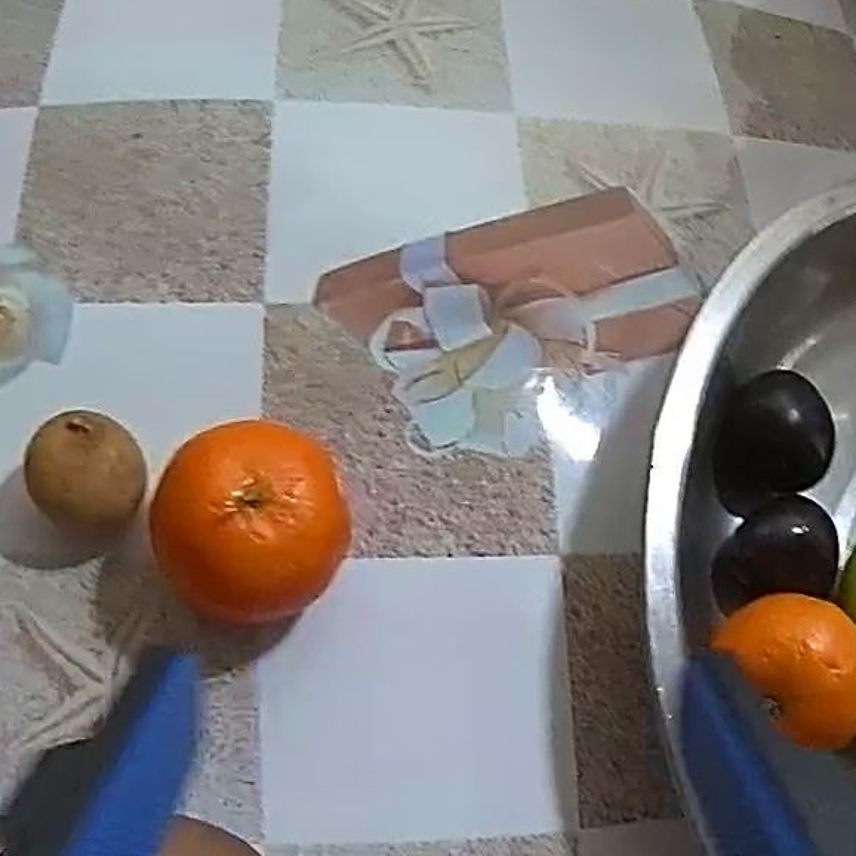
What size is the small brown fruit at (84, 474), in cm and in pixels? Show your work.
True size ≈ 2.5 cm
Opposite edges: (84, 410), (84, 532)
Size in the image = 532 - 410 = 122 px
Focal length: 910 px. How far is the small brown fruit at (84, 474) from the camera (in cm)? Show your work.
Depth = focal length * true size / size in the image = 910 * 2.5 / 122 = 18.6 cm
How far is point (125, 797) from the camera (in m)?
0.081
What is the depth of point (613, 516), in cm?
20.6
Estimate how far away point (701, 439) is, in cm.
18.8
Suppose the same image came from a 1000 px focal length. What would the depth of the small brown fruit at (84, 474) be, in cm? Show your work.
Depth = focal length * true size / size in the image = 1000 * 2.5 / 122 = 20.5 cm
